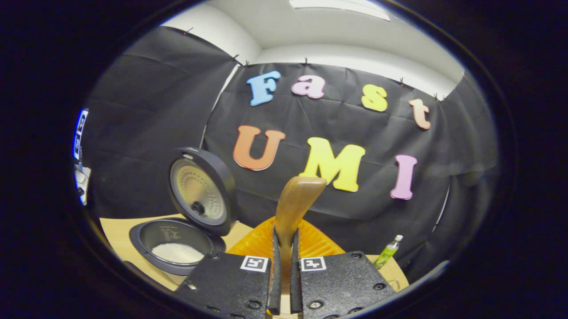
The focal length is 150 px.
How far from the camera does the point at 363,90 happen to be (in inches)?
29.05

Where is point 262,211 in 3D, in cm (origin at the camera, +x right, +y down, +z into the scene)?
(-12.1, 32.1, 78.1)

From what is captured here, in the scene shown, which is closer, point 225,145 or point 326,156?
point 326,156

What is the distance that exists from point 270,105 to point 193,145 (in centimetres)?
59.5

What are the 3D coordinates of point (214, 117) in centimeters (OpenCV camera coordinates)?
(-49.3, -36.8, 89.3)

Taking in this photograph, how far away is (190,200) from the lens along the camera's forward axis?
0.936ft

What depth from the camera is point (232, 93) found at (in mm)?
921

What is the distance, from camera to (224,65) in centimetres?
79.1

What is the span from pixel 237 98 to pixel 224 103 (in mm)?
105

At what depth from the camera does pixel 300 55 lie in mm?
867

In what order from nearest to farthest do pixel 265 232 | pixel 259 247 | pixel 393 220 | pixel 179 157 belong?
pixel 259 247 → pixel 265 232 → pixel 179 157 → pixel 393 220

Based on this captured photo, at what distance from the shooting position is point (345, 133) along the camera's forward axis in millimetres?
766

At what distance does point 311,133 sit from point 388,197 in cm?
63.1

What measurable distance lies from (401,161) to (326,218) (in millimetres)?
592

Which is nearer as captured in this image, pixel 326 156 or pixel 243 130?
pixel 326 156

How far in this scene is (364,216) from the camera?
2.154 ft

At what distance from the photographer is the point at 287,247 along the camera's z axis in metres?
0.094
